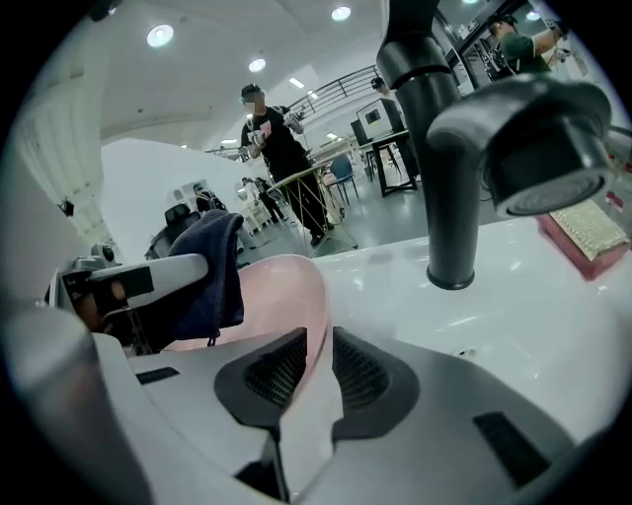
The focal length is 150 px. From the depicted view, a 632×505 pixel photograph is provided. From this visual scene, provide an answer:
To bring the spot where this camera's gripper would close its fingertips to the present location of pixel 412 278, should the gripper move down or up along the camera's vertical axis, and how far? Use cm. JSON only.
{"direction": "up", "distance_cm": 3.0}

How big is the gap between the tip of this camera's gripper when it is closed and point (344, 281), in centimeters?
7.7

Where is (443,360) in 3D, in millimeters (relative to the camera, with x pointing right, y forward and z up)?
(93, 79, -79)

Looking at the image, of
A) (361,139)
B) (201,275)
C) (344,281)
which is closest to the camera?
(201,275)

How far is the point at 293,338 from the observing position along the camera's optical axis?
8.6 cm

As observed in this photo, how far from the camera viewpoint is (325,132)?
3.898 metres

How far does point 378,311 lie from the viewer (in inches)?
4.93

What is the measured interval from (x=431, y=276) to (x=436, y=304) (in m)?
0.028

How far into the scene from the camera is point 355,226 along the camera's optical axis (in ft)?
4.930

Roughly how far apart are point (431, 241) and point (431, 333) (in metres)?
0.073

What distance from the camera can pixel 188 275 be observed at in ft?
0.323

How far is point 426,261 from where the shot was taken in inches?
5.33

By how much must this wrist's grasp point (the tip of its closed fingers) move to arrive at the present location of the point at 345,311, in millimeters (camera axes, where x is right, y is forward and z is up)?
(32, 35, -2)

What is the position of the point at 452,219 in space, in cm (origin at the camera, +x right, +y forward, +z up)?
(8.7, 7.7, 2.4)

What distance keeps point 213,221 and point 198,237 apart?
2.1 centimetres

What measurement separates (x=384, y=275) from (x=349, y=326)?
0.065 m

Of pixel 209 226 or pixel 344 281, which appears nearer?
pixel 209 226

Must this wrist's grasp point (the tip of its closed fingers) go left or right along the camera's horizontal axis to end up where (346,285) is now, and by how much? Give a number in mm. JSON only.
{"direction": "right", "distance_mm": 37}

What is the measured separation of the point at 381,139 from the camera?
1.447m

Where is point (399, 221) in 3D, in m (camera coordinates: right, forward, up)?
(0.713, 1.228, 0.304)

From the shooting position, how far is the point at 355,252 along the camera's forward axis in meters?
0.196

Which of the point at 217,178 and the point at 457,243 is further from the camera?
the point at 217,178

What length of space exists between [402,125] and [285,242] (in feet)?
7.169

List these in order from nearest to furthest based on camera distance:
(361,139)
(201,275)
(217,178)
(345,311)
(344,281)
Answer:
(201,275), (345,311), (344,281), (361,139), (217,178)

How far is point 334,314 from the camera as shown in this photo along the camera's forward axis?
0.476 feet

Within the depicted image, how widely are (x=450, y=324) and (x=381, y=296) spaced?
2.55 inches

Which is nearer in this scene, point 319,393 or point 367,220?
point 319,393
